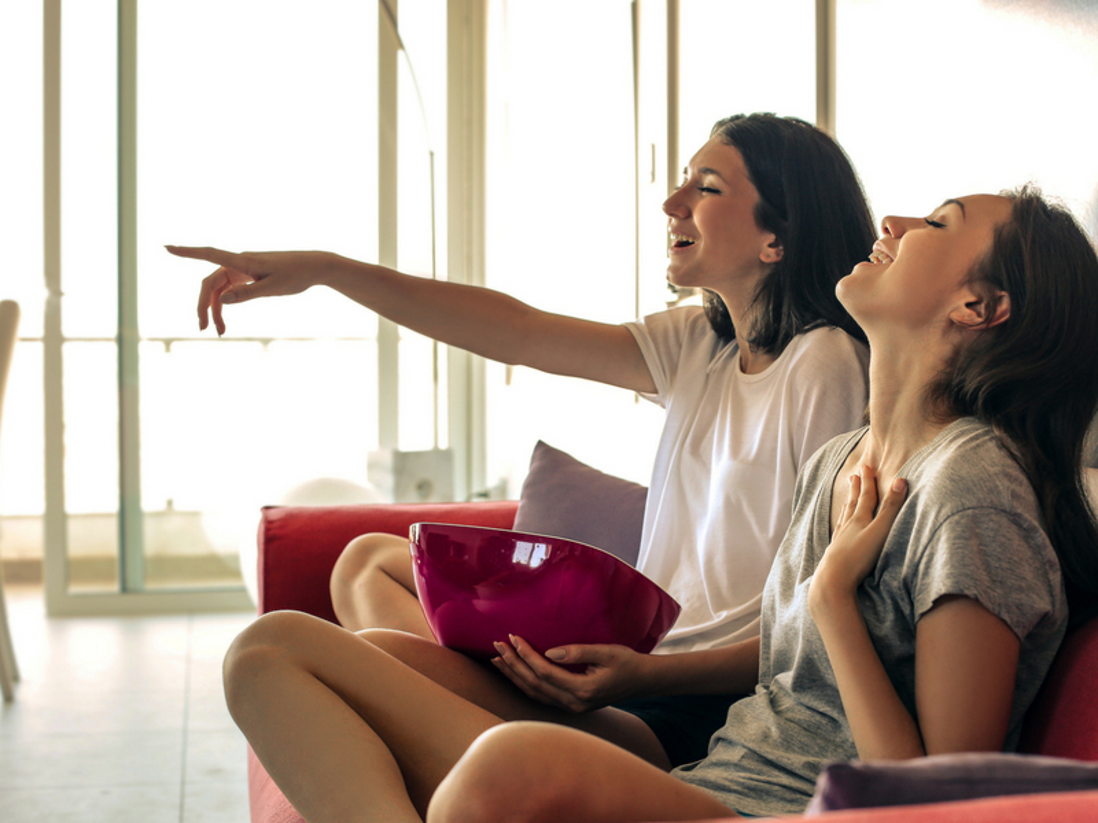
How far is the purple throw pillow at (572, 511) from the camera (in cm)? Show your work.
Edges: (523, 484), (643, 521)
Physical size ≈ 20.5 cm
Size in pixels = √((643 − 523)² + (521 − 484)²) = 126 px
Focal length ≈ 990 px
Distance = focal length × physical size / size in pixels = 990 × 20.5 / 126 = 161.1 cm
